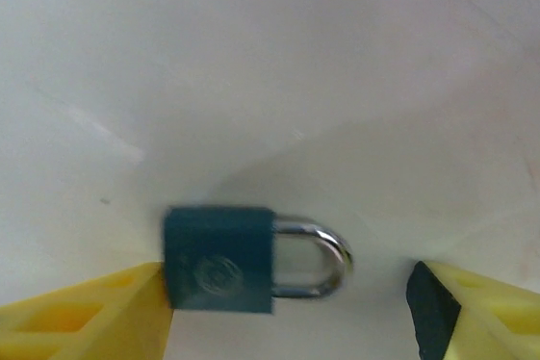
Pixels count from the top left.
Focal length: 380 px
Query: The arm must reach the shackle at 332,255, starting from the teal-bodied padlock at 220,261; which direction across the image is that, left or right? Return JSON.
Result: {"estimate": "right"}
Query: Of the teal-bodied padlock at 220,261 and the shackle at 332,255, how many sit further left in the photo than the shackle at 332,255: none or one? Return JSON.
Result: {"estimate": "one"}
